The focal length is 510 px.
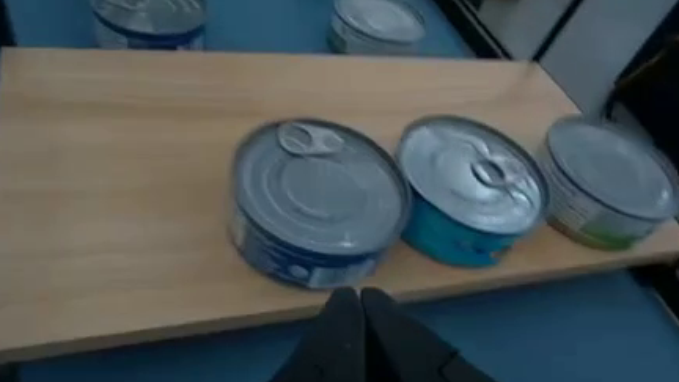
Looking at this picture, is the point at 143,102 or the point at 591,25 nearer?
the point at 143,102

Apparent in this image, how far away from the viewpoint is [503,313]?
0.309 metres

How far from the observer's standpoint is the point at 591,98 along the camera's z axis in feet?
7.343

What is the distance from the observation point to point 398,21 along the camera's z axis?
46.2cm

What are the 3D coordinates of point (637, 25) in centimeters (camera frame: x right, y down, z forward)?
(158.5, -87.7, 289.7)

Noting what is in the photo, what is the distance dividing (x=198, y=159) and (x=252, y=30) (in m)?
0.218

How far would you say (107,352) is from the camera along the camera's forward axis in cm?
22.9

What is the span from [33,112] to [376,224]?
0.623ft

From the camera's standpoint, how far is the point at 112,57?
31.0 centimetres

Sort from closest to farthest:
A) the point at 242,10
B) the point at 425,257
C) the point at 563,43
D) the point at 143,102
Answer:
the point at 425,257
the point at 143,102
the point at 242,10
the point at 563,43

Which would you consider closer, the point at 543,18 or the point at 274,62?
the point at 274,62

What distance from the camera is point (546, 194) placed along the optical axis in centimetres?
28.0

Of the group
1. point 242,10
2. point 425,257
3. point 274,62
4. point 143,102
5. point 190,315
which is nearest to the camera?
point 190,315

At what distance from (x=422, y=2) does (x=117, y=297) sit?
1.564 feet

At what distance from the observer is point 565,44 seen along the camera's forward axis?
2.522 m

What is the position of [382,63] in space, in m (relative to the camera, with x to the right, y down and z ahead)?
(0.031, -0.093, 0.385)

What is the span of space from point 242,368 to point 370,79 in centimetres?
21.7

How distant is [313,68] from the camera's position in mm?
358

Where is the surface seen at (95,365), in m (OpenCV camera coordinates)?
(-0.113, 0.080, 0.223)

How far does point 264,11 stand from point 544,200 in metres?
0.318

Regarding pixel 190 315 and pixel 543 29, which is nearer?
pixel 190 315

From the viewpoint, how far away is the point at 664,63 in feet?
6.878

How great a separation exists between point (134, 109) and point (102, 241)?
93mm
